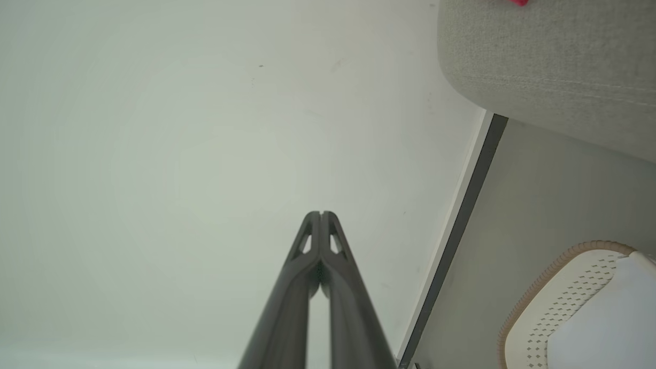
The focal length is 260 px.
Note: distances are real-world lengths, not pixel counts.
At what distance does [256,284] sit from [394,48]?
0.73 m

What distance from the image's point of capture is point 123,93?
0.56 meters

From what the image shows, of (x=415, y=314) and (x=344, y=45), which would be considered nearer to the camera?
(x=344, y=45)

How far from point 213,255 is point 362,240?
436mm

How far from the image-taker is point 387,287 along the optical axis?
0.82 meters

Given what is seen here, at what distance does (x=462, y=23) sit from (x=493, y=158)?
51.3cm

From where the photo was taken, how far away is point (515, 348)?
39.2 centimetres

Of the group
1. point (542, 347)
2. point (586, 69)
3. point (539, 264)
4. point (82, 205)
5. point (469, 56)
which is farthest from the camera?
point (82, 205)

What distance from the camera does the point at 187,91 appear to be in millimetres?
573

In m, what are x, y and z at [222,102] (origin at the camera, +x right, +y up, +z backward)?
(-0.238, 0.183, -0.588)

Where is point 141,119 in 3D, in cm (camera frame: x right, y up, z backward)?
(-42.6, 14.9, -58.6)

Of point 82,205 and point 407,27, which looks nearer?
point 407,27

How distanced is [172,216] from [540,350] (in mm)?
842

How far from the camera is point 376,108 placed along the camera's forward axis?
0.61 metres

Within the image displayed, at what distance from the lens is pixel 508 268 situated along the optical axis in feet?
1.98

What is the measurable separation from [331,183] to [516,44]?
0.50 m

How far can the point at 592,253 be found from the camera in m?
0.29

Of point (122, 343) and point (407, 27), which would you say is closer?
point (407, 27)

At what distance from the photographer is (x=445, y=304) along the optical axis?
830mm

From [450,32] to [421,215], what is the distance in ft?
1.67

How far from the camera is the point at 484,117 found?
2.087ft

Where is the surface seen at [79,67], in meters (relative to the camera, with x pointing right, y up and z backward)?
(-0.533, 0.254, -0.537)

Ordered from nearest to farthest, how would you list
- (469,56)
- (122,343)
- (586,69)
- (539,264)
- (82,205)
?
(586,69) < (469,56) < (539,264) < (82,205) < (122,343)
